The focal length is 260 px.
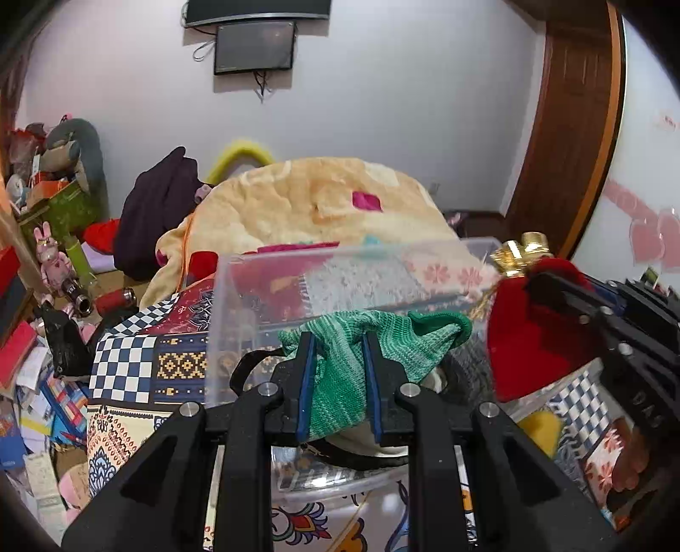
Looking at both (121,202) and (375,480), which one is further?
(121,202)

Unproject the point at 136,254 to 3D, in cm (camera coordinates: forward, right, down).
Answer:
(53.9, -54.4, -5.3)

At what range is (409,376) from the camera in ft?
0.37

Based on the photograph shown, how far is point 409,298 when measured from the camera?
0.830 feet

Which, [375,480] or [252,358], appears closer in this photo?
[375,480]

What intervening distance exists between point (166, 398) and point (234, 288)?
0.11 metres

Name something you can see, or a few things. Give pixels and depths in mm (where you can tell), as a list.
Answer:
- patterned bedspread [127,382]: 159 mm
- cream blanket [306,208]: 650 mm
- clear plastic bin [238,306]
- dark bag [157,208]: 564 mm
- green knitted cloth [382,339]
- wooden door [560,127]

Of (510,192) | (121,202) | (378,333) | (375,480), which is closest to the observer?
(375,480)

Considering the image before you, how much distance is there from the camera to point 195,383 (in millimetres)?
176

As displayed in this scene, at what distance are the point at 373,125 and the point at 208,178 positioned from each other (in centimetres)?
99.8

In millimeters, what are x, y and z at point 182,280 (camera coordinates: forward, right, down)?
(462, -319, 12)

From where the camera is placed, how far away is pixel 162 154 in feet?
3.56

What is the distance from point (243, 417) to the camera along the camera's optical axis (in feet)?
0.21

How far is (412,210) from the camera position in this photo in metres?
0.72

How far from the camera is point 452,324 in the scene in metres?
0.12

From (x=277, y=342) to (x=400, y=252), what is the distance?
0.13 metres

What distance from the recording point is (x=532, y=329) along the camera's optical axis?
4.37 inches

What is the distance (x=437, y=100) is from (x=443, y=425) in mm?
1780
